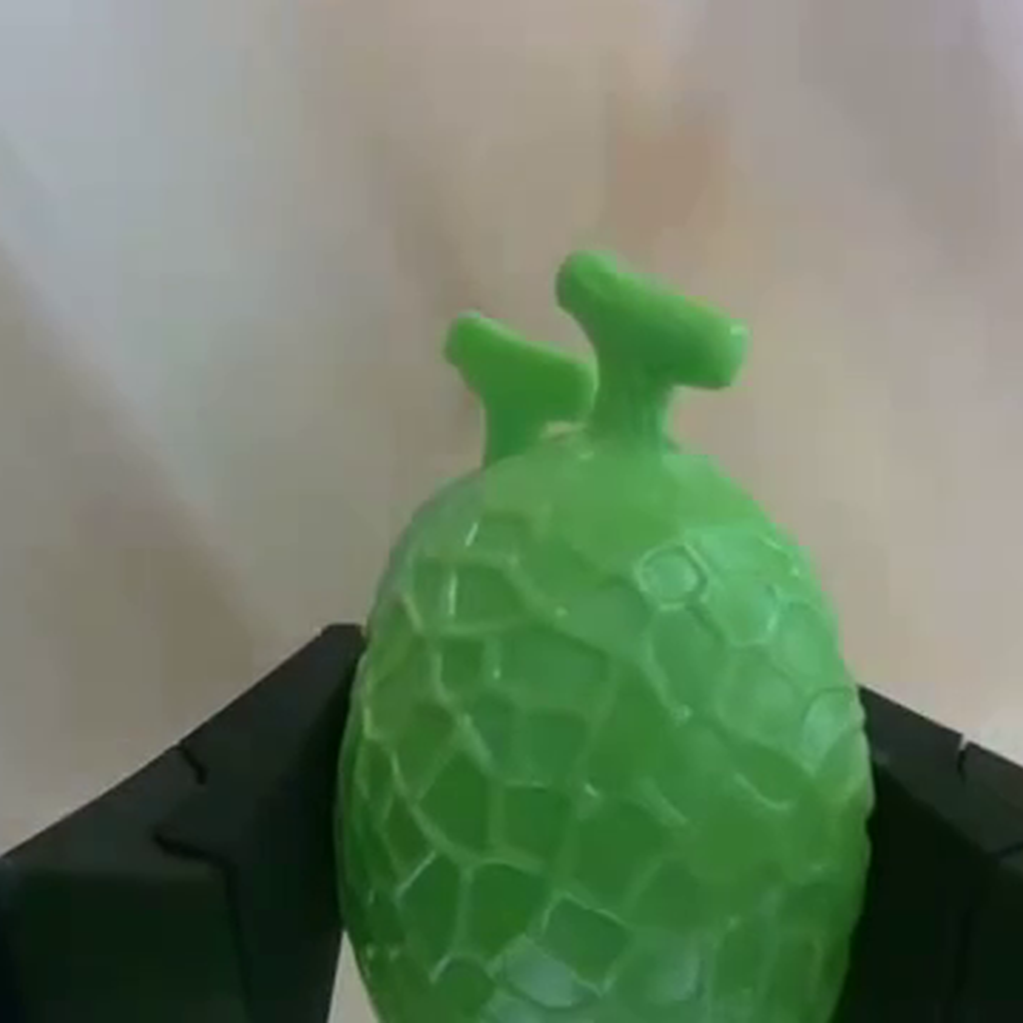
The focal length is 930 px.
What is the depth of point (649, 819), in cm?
7.2
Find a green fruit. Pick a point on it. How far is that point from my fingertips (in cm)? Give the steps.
Where the fingertips would meet: pixel (564, 665), depth ~ 10.9 cm
Green fruit: pixel (609, 771), depth ~ 7.2 cm
Ahead = object depth - fingertip depth = 7.2 - 10.9 = -3.7 cm
Right of the fingertips ~ 0.0 cm
Down from the fingertips ~ 0.2 cm
Total distance = sqrt(ahead**2 + right**2 + down**2) = sqrt((-3.7)**2 + 0.0**2 + 0.2**2) = 3.7 cm
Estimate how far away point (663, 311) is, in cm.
8.3
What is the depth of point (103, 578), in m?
0.122
